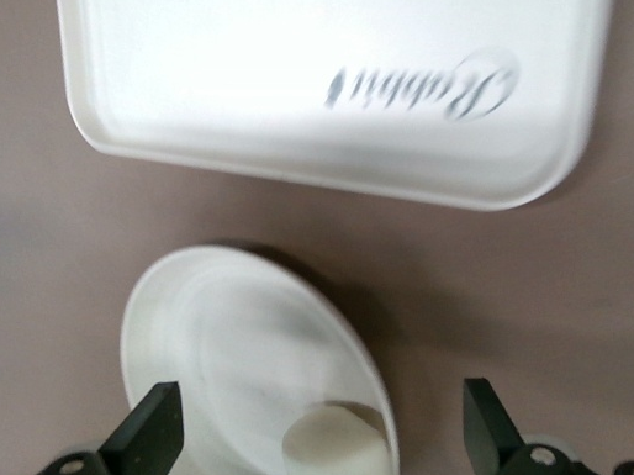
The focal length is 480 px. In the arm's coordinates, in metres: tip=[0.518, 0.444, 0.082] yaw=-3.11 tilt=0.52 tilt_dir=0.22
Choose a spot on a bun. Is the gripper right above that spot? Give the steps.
Bun: pixel (333, 448)
Where the gripper would land: (410, 305)
Error right in the picture ≈ -0.029 m
Error up in the picture ≈ -0.072 m
Picture right, in the arm's axes = (cos(yaw), sin(yaw)) = (cos(-3.11), sin(-3.11)) = (-1.000, -0.032)
Picture up, in the arm's axes = (-sin(yaw), cos(yaw)) = (0.032, -1.000)
Move = error right × picture right + error up × picture up = -0.029 × (-1.000, -0.032) + (-0.072) × (0.032, -1.000) = (0.027, 0.073) m
Goal = tip + move = (0.518, 0.444) + (0.027, 0.073) = (0.545, 0.517) m
Length of the move = √(0.027² + 0.073²) = 0.078 m
Lined up (within 0.02 m)? 0.078 ≥ 0.02, so no
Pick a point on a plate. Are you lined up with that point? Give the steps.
Plate: pixel (222, 348)
Where the gripper would land: (410, 305)
Error right in the picture ≈ -0.122 m
Error up in the picture ≈ -0.049 m
Picture right, in the arm's axes = (cos(yaw), sin(yaw)) = (cos(-3.11), sin(-3.11)) = (-1.000, -0.032)
Picture up, in the arm's axes = (-sin(yaw), cos(yaw)) = (0.032, -1.000)
Move = error right × picture right + error up × picture up = -0.122 × (-1.000, -0.032) + (-0.049) × (0.032, -1.000) = (0.120, 0.053) m
Goal = tip + move = (0.518, 0.444) + (0.120, 0.053) = (0.638, 0.497) m
Length of the move = √(0.120² + 0.053²) = 0.131 m
Lined up (within 0.02 m)? 0.131 ≥ 0.02, so no
